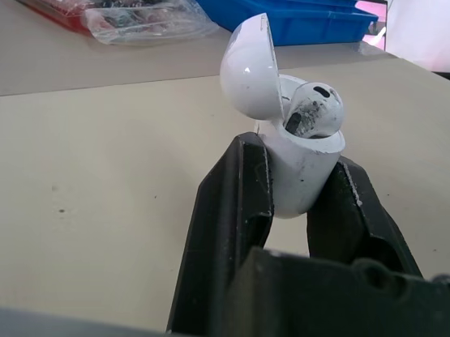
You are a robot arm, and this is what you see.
Check whether the width of the lid @ [249, 75] is under 30 millimetres.
=> yes
width of the earbud @ [316, 113]? Say it as you would aloud.
=> twelve millimetres
So how far away from us is the earbud @ [316, 113] in this picture? Say it as you would aloud.
=> seventy millimetres
